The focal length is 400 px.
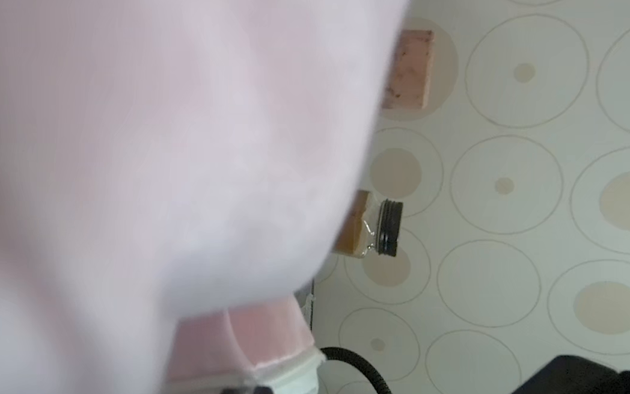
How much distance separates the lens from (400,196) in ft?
1.75

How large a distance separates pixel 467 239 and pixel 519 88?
16.8 cm

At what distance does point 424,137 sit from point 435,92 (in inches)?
1.96

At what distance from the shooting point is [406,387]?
60.1 cm

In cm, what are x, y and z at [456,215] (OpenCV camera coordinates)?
(16.2, 1.8, 51.8)

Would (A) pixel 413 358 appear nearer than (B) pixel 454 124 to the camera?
No

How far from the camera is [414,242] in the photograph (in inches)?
21.40

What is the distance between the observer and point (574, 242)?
0.49 metres

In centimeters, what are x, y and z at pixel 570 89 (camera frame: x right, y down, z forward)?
(24.9, -10.2, 45.0)

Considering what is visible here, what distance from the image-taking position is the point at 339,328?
0.62 m

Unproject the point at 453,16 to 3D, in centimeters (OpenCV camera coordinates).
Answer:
(14.5, -18.4, 46.1)

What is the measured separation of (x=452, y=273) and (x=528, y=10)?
284mm

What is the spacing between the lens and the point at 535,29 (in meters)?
0.44

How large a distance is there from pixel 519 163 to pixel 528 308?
0.525 feet

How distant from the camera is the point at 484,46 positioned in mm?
461

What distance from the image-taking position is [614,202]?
0.47 meters

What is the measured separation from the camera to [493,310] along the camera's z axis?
0.54 m

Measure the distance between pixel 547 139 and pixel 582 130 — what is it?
0.03 m

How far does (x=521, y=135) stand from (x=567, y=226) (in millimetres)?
103

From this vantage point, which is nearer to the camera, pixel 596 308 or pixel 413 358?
pixel 596 308
